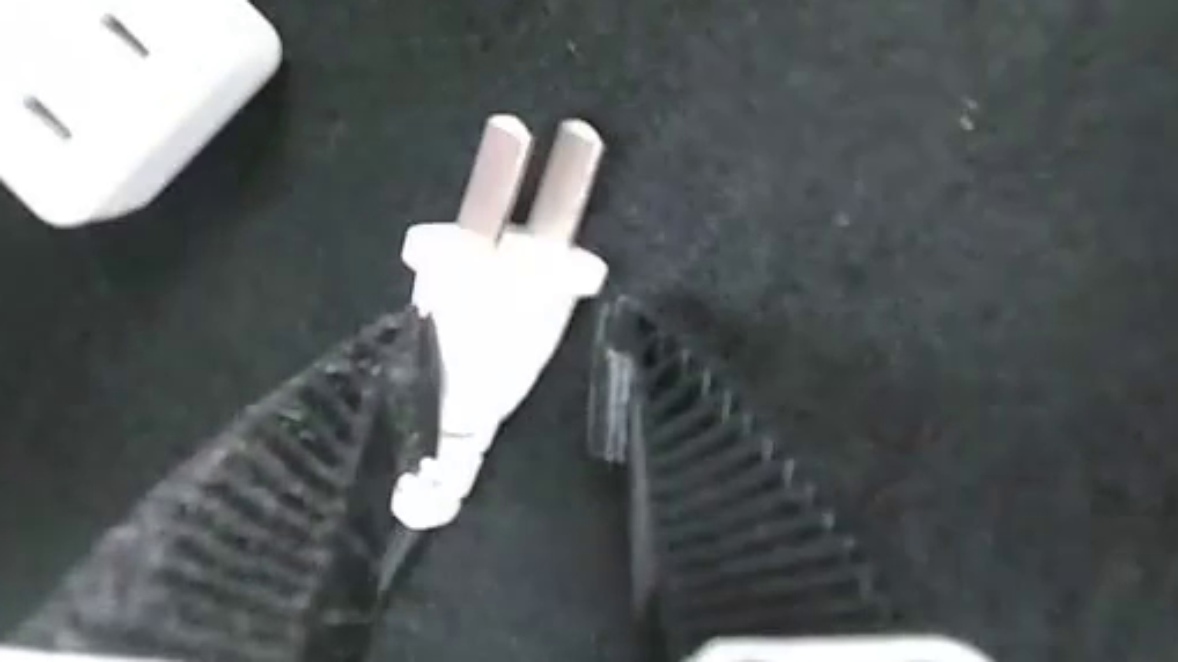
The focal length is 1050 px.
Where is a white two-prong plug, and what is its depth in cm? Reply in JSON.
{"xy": [501, 288], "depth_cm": 12.4}
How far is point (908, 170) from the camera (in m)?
0.128
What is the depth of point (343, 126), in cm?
12.8
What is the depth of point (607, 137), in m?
0.128
